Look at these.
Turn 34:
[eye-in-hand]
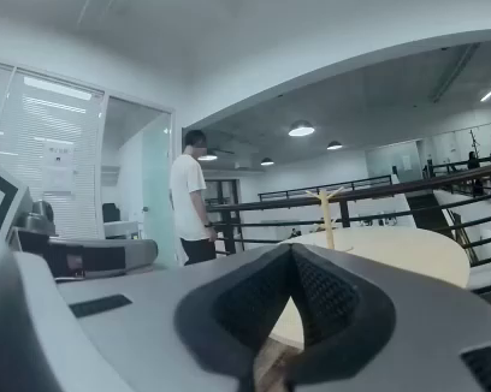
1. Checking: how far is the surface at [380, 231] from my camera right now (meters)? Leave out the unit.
0.91
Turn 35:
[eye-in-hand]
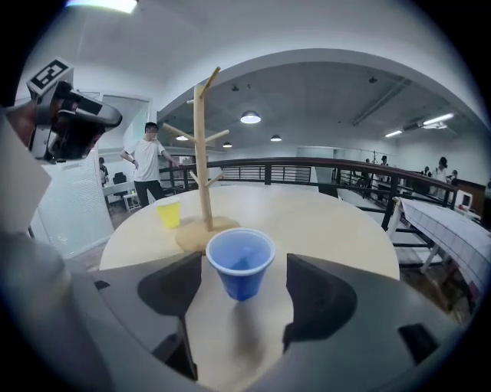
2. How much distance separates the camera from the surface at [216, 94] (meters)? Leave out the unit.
2.70
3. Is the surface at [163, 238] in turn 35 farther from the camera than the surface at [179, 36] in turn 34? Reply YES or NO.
NO
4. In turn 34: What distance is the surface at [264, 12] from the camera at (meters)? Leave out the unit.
1.56
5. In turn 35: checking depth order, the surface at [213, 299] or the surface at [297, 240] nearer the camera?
surface at [213, 299]
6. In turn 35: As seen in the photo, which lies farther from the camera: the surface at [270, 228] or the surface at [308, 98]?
surface at [308, 98]
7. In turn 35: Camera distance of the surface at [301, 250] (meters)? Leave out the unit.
0.21
